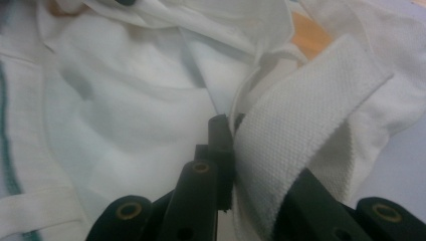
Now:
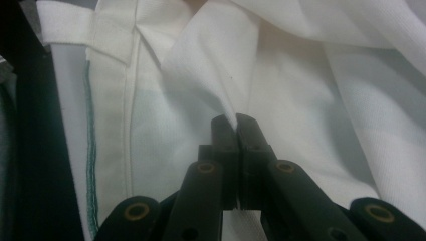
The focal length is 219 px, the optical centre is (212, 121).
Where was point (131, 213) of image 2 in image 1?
on the gripper
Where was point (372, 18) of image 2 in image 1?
[172, 22]
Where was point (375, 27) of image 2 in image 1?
[178, 27]
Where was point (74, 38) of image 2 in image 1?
out of view
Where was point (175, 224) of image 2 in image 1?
on the gripper
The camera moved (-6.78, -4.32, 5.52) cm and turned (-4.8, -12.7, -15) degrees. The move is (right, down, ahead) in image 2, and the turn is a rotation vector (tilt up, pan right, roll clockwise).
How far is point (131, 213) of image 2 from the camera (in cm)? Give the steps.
Match in image 1: it moves with the camera, so can't triangulate
Depth by eye ≈ 5.7 cm
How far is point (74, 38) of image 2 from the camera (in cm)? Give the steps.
Match in image 1: out of view, so can't triangulate
Depth by eye ≈ 18.6 cm
